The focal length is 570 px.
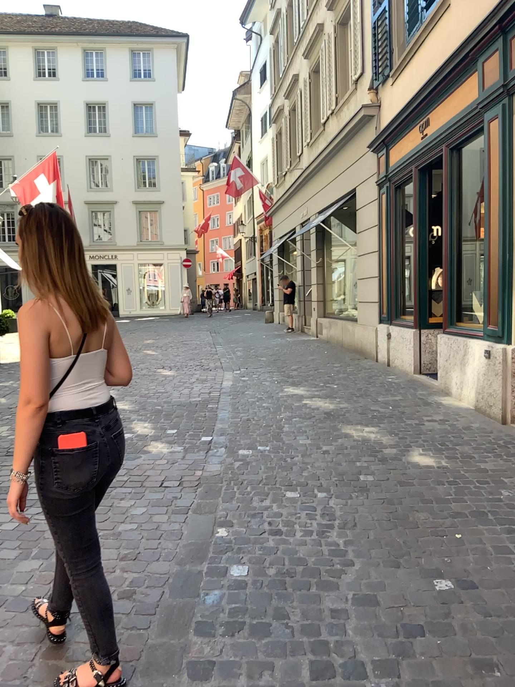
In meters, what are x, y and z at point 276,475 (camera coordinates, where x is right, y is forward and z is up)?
(0.12, 3.89, -0.91)

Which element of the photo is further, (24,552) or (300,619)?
(24,552)

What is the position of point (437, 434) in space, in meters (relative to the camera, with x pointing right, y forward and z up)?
(1.47, 4.70, -0.76)

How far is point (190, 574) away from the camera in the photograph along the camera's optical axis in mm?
2594

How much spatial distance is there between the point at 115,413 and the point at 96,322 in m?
0.32

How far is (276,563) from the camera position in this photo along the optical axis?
8.80 feet

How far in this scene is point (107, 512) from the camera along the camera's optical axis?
333 centimetres

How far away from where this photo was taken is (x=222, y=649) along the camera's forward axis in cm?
208

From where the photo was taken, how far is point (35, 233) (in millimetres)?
1679

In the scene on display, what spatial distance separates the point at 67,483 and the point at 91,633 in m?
0.53

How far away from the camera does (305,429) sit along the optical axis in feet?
16.4

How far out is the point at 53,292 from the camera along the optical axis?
1.71m

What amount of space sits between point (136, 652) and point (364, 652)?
821 millimetres

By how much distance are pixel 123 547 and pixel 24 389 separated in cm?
150

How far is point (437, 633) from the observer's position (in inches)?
83.9

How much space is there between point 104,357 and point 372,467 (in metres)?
2.64

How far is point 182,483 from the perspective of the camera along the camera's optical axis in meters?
3.79

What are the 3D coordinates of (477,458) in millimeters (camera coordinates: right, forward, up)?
(1551, 4062, -832)

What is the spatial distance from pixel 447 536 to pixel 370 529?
39cm
